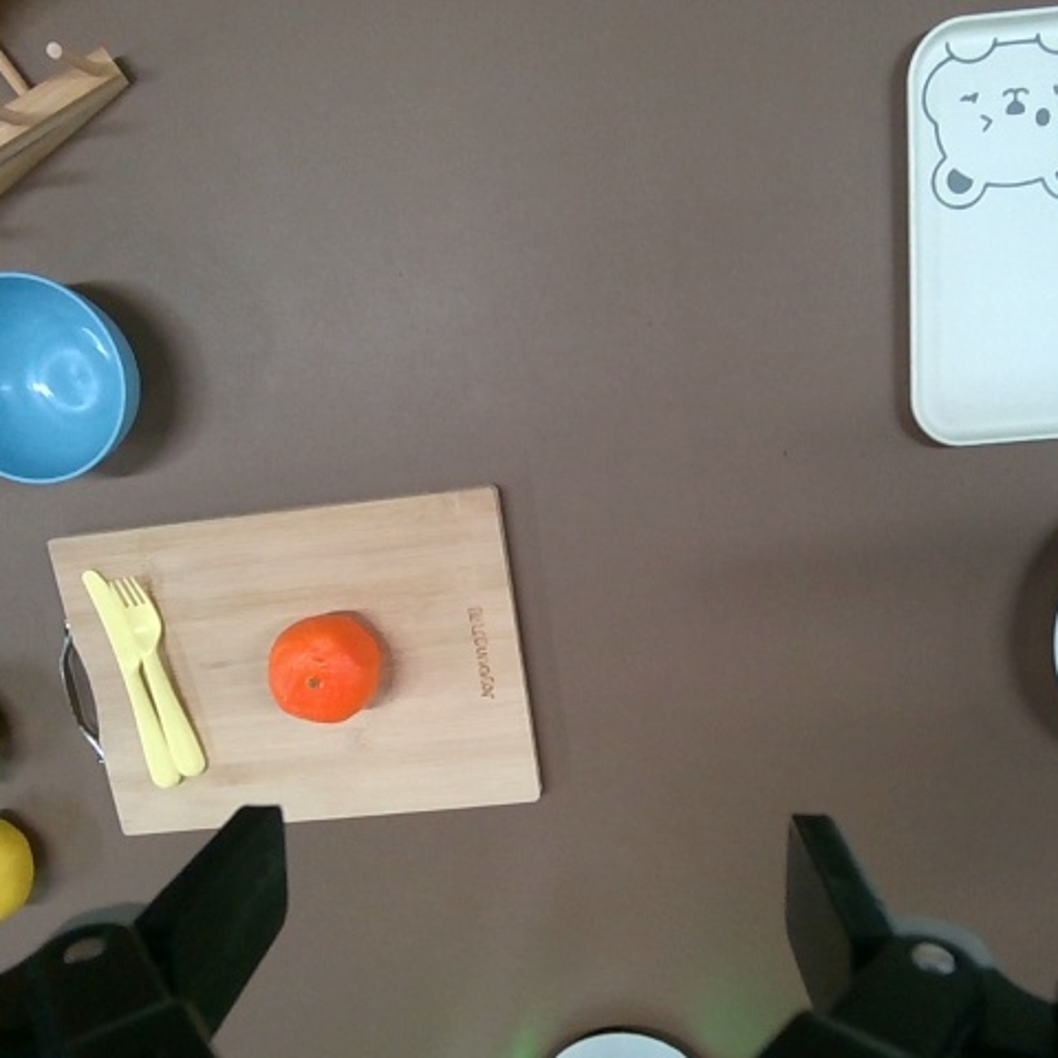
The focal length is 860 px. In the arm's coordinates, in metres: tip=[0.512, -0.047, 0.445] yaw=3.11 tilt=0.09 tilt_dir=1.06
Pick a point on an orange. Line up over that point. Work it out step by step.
Orange: pixel (327, 660)
Spot straight below the gripper: (603, 519)
Error right in the image ~ -0.181 m
Error up in the image ~ -0.083 m
Image right, in the arm's axes = (cos(yaw), sin(yaw)) = (cos(3.11), sin(3.11)) = (-1.000, 0.032)
Image up, in the arm's axes = (-sin(yaw), cos(yaw)) = (-0.032, -1.000)
Move = error right * image right + error up * image up = -0.181 * (-1.000, 0.032) + (-0.083) * (-0.032, -1.000) = (0.184, 0.077) m
Target = tip + move = (0.512, -0.047) + (0.184, 0.077) = (0.696, 0.030) m
Distance to move = sqrt(0.184**2 + 0.077**2) = 0.199 m
Lined up already (within 0.02 m)? 0.199 >= 0.02, so no
